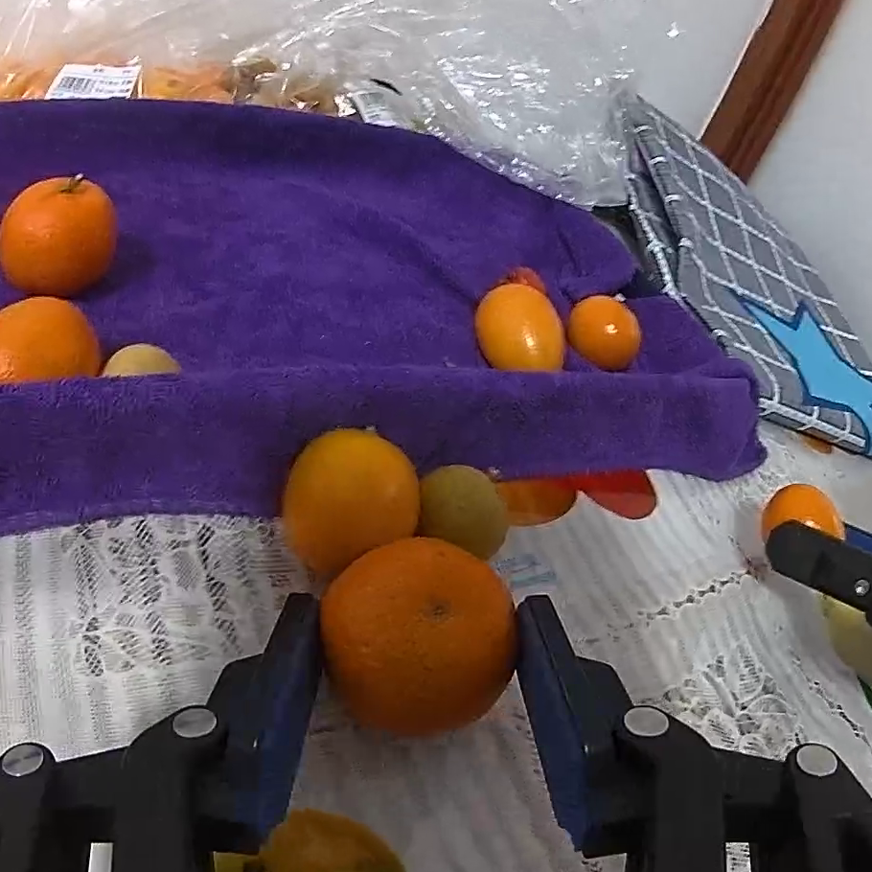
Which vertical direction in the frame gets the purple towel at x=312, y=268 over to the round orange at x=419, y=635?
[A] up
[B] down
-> [B] down
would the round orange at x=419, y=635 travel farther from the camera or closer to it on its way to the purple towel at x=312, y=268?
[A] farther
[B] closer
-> [A] farther
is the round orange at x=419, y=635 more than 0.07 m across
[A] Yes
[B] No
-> [B] No
